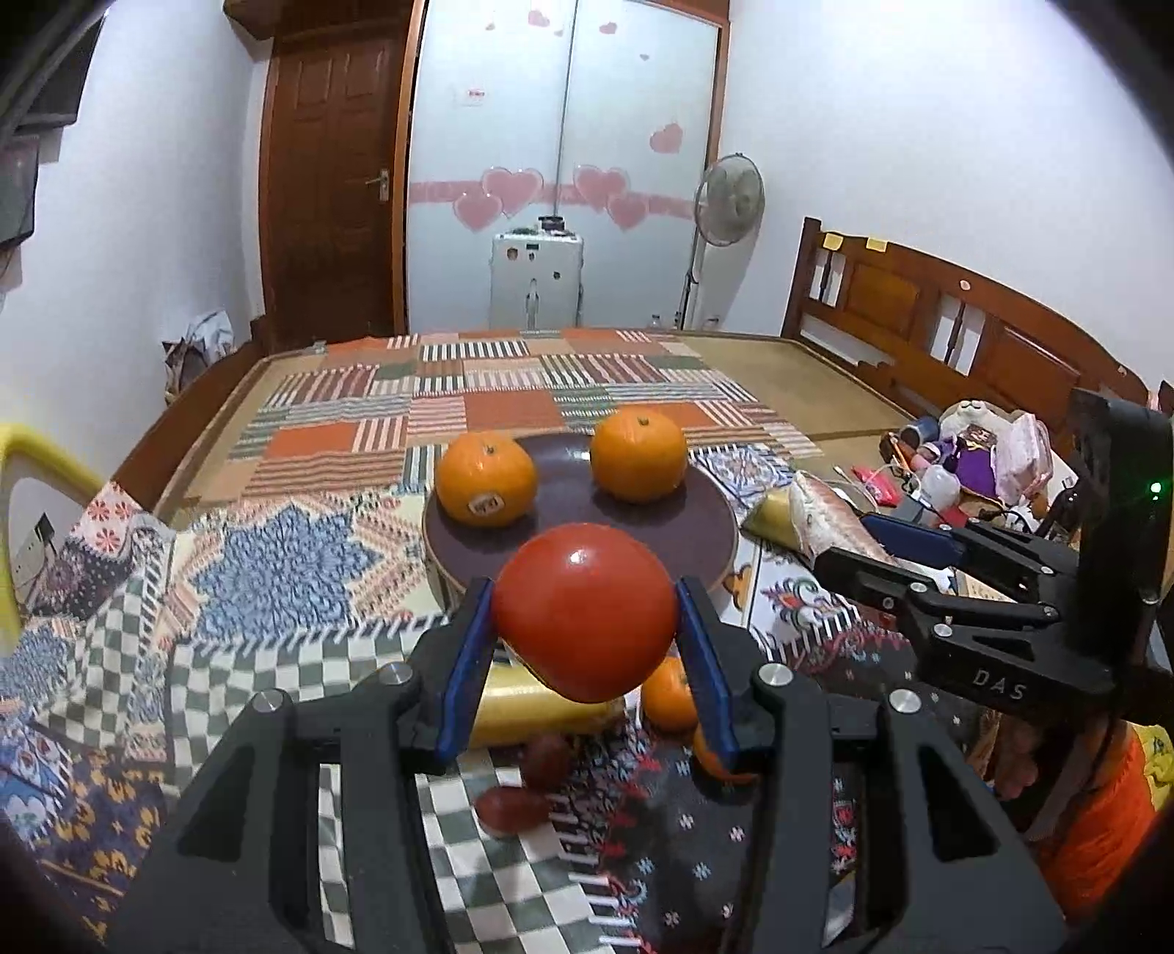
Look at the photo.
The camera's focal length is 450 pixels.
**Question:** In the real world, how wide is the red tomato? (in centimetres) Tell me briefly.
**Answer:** 4.6 centimeters or so.

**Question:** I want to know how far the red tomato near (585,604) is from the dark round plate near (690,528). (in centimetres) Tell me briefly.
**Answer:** Approximately 20.0 centimeters.

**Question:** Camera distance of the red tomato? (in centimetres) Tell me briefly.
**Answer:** Approximately 10.0 centimeters.

